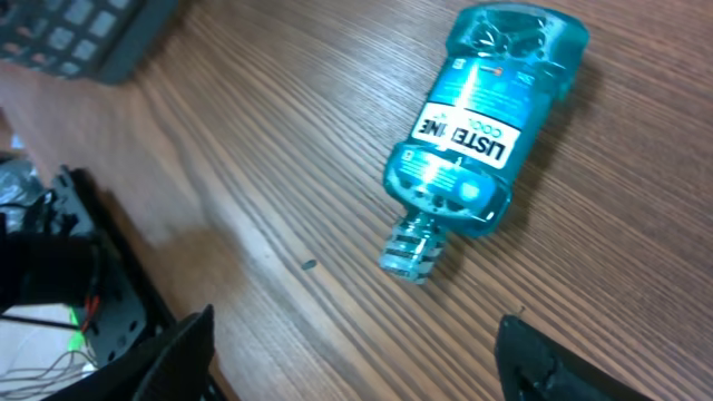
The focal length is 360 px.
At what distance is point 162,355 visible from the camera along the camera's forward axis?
0.072 m

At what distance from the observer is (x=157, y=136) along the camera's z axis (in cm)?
37.2

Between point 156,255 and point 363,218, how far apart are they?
0.212 m

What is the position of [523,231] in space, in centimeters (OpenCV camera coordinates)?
(10.1, 1.9, 21.4)

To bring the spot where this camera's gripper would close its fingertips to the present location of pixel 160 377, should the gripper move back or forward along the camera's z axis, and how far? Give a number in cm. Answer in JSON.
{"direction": "back", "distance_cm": 2.3}

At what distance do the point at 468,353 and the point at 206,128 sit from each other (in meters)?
0.292

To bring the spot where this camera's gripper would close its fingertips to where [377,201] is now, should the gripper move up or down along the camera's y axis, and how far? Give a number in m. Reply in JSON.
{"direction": "up", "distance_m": 0.034}

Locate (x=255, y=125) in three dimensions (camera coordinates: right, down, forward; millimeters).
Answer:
(-86, -65, 318)

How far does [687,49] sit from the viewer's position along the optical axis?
198mm

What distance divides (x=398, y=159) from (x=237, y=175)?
6.33 inches

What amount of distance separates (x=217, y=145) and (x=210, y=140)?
0.48 inches

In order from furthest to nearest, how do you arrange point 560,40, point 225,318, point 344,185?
1. point 225,318
2. point 344,185
3. point 560,40

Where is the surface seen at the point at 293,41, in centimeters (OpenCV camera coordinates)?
(-5.3, -14.0, 32.0)

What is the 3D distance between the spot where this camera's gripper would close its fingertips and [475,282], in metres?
0.146

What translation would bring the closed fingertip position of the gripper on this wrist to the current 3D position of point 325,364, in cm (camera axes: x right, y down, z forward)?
(-1.9, 7.9, 15.4)

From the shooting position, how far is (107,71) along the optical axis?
0.401 metres

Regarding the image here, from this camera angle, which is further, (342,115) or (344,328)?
(342,115)

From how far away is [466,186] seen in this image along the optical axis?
0.194m

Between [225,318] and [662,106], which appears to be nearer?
[662,106]

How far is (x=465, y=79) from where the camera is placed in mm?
210

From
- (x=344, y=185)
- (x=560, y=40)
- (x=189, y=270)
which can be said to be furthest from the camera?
(x=189, y=270)

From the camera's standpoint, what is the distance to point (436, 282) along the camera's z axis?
0.228m

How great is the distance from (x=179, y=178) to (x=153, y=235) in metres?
0.061

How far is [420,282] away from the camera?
0.209 meters

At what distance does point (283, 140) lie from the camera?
302mm

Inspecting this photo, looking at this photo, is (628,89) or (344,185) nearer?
(628,89)

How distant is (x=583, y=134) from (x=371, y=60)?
15.7 cm
